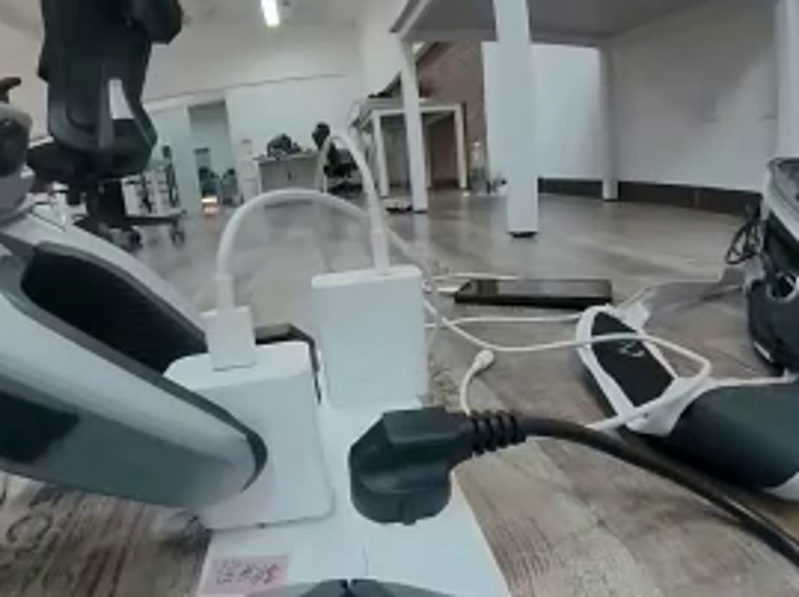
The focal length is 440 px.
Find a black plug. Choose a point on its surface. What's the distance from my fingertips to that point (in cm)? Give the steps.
Where the fingertips would meet: pixel (330, 572), depth ≈ 10.7 cm
Black plug: pixel (402, 461), depth ≈ 13.8 cm
Ahead = object depth − fingertip depth = 13.8 − 10.7 = 3.1 cm
Right of the fingertips ≈ 2.1 cm
Down from the fingertips ≈ -2.2 cm
Straight-line distance = √(ahead² + right² + down²) = √(3.1² + 2.1² + (-2.2)²) = 4.3 cm
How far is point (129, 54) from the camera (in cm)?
137.3
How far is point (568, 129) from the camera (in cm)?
208.2
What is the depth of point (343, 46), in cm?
565.8
